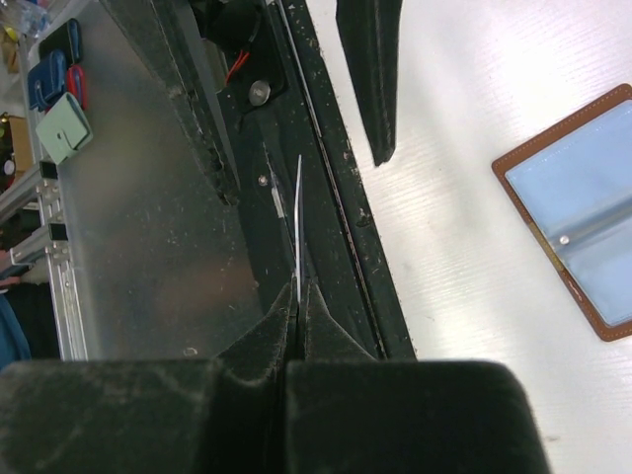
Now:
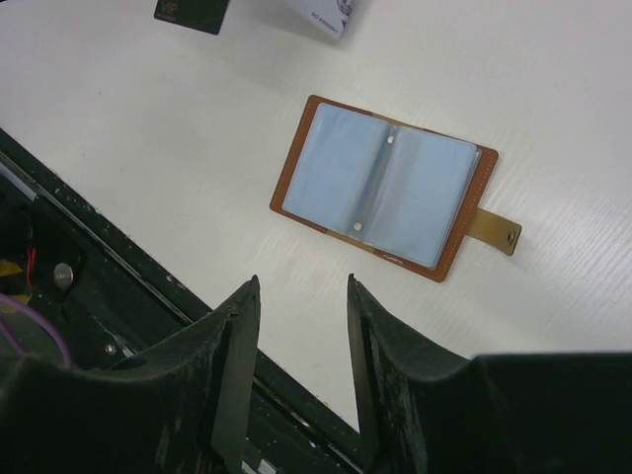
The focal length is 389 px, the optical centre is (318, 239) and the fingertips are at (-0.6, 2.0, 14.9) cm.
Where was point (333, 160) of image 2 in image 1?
[593, 165]
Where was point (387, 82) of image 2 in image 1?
out of view
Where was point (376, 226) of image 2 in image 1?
[585, 254]
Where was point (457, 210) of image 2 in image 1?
out of view
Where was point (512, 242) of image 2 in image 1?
out of view
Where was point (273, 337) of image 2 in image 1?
[408, 270]
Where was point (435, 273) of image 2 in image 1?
[607, 331]
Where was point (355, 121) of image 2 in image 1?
out of view
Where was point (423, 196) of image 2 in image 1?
out of view
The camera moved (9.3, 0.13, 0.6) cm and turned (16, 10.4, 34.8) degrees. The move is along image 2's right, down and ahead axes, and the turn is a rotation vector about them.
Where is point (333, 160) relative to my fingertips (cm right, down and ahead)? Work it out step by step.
Match in image 1: (593, 165)
Lens distortion: small
Corrected for the turn = (593, 165) rotated by (-16, -10.4, -34.8) degrees = (443, 166)
Shift in x = 443 - 333 = 110 px
Pixels from centre = 443 - 318 = 125 px
Depth = (focal length * move right - pixels from centre * move ahead) / shift = (389 * 9.3 - 125 * 0.6) / 110 = (3617.7 - 75) / 110 = 3542.7 / 110 = 32.2 cm
Right of the camera = (x - centre x) * depth / focal length = (333 - 318) * 32.2 / 389 = 1.2 cm
Down from the camera = (y - centre y) * depth / focal length = (160 - 239) * 32.2 / 389 = -6.5 cm
Offset = (right, down, depth) - fingertips = (1.2, -6.5, 32.2) - (-0.6, 2.0, 14.9) = (1.8, -8.5, 17.3) cm
Would closing now pinch that exact spot? no
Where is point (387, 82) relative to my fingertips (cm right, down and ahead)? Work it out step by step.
Match in image 1: out of view, so can't triangulate
Depth by eye: about 30.6 cm
Right of the camera = (x - centre x) * depth / focal length = (387 - 318) * 30.6 / 389 = 5.4 cm
Down from the camera = (y - centre y) * depth / focal length = (82 - 239) * 30.6 / 389 = -12.4 cm
Offset = (right, down, depth) - fingertips = (5.4, -12.4, 30.6) - (-0.6, 2.0, 14.9) = (6.0, -14.4, 15.7) cm
Would closing now pinch that exact spot? no
